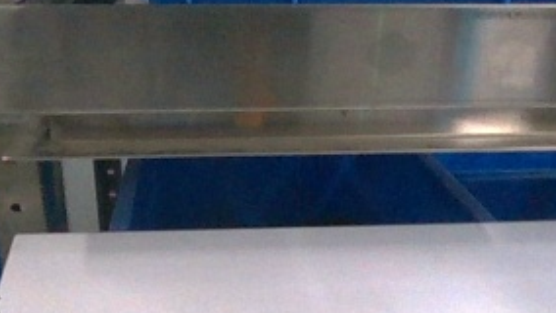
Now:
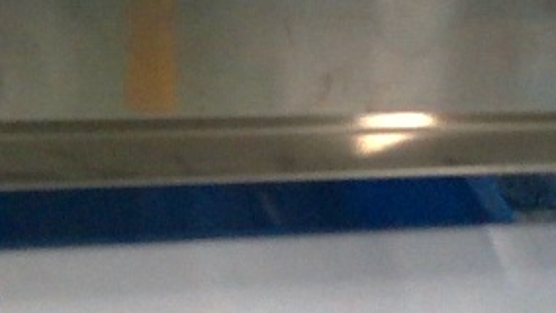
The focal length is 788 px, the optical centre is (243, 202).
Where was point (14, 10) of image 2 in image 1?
[187, 50]
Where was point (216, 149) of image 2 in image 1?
[290, 137]
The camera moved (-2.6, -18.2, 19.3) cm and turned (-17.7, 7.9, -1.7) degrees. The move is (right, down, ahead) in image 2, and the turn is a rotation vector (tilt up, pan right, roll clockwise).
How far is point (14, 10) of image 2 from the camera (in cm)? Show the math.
Same point in image 1: (187, 50)
Lens distortion: small
Corrected for the turn = (187, 50) rotated by (17.7, -7.9, 1.7) degrees = (71, -238)
Shift in y = -238 - 10 = -248 px
Pixels from centre = -238 - 202 = -440 px
Depth = (focal length * move down - pixels from centre * move ahead) / shift = (788 * (-18.2) - (-440) * 19.3) / (-248) = (-14341.6 - (-8492)) / (-248) = -5849.6 / (-248) = 23.6 cm
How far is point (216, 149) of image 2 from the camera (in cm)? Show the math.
Same point in image 1: (290, 137)
Lens distortion: small
Corrected for the turn = (290, 137) rotated by (17.7, -7.9, 1.7) degrees = (186, -124)
Shift in y = -124 - 149 = -273 px
Pixels from centre = -124 - 202 = -326 px
Depth = (focal length * move down - pixels from centre * move ahead) / shift = (788 * (-18.2) - (-326) * 19.3) / (-273) = (-14341.6 - (-6291.8)) / (-273) = -8049.8 / (-273) = 29.5 cm
